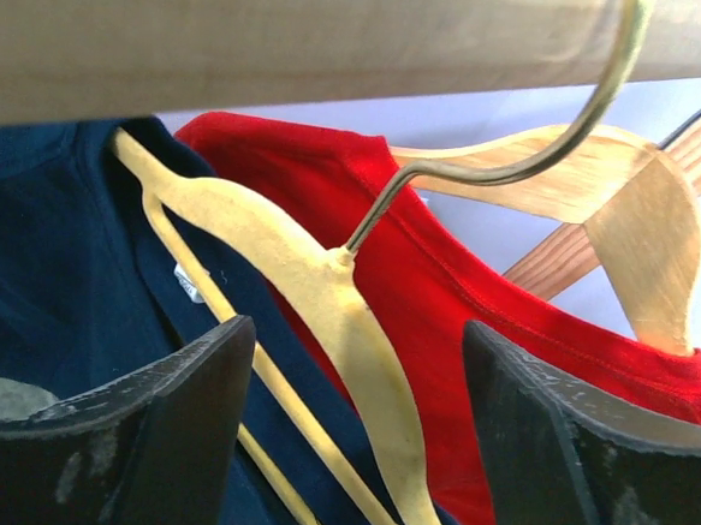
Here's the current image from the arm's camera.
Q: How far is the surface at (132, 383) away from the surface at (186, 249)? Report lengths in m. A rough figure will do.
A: 0.09 meters.
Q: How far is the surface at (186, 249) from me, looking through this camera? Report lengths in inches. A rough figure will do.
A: 7 inches.
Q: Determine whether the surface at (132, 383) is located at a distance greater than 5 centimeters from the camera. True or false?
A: True.
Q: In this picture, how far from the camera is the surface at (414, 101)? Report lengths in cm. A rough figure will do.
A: 68 centimeters.
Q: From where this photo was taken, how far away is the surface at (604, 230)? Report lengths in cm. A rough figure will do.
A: 20 centimeters.
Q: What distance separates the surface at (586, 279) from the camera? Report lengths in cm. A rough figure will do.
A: 43 centimeters.
